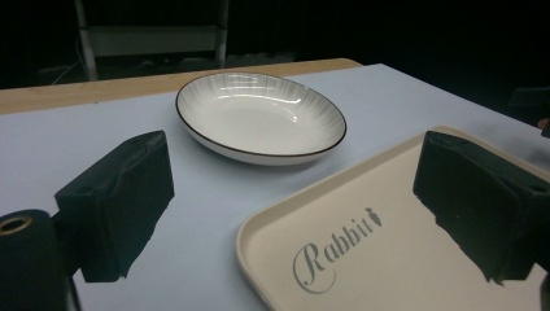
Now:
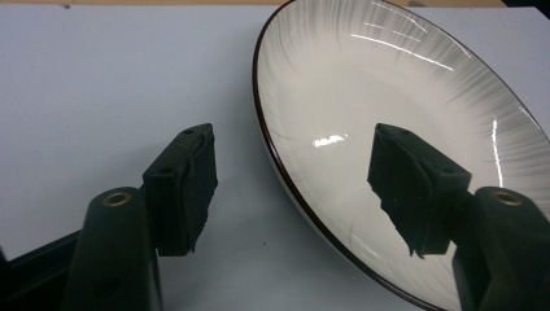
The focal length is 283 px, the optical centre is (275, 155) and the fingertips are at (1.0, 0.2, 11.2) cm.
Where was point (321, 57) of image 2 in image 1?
[219, 107]
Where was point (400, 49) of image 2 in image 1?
[263, 97]
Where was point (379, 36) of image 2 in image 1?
[251, 92]
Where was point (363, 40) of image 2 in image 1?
[243, 95]
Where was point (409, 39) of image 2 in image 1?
[267, 89]
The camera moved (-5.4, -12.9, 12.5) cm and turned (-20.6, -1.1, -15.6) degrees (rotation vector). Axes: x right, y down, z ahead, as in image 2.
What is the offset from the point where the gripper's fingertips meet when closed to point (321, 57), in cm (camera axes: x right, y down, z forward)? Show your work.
Same point in image 1: (219, 107)
Lens distortion: small
Without the rotation = (219, 107) rotated by (20.6, 1.1, 15.6) degrees = (249, -24)
Parallax in y = -24 - 57 = -81 px
Pixels from centre = -24 - 155 = -179 px
Depth = (focal length · move down - pixels from centre · move ahead) / parallax = (283 · (-12.9) - (-179) · 12.5) / (-81) = (-3650.7 - (-2237.5)) / (-81) = -1413.2 / (-81) = 17.4 cm
Right of the camera = (x - centre x) · depth / focal length = (321 - 275) · 17.4 / 283 = 2.8 cm
Down from the camera = (y - centre y) · depth / focal length = (57 - 155) · 17.4 / 283 = -6.0 cm
Offset = (right, down, depth) - fingertips = (2.8, -6.0, 17.4) - (1.0, 0.2, 11.2) = (1.8, -6.2, 6.2) cm
Would the fingertips close on that exact spot? no
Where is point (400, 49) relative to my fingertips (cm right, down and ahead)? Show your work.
Same point in image 1: (263, 97)
Lens distortion: small
Without the rotation = (263, 97) rotated by (20.6, 1.1, 15.6) degrees = (301, -22)
Parallax in x = 301 - 400 = -99 px
Pixels from centre = 301 - 275 = 26 px
Depth = (focal length · move right - pixels from centre · move ahead) / parallax = (283 · (-5.4) - 26 · 12.5) / (-99) = (-1528.2 - 325) / (-99) = -1853.2 / (-99) = 18.7 cm
Right of the camera = (x - centre x) · depth / focal length = (400 - 275) · 18.7 / 283 = 8.3 cm
Down from the camera = (y - centre y) · depth / focal length = (49 - 155) · 18.7 / 283 = -7.0 cm
Offset = (right, down, depth) - fingertips = (8.3, -7.0, 18.7) - (1.0, 0.2, 11.2) = (7.3, -7.2, 7.5) cm
Would the fingertips close on that exact spot? no
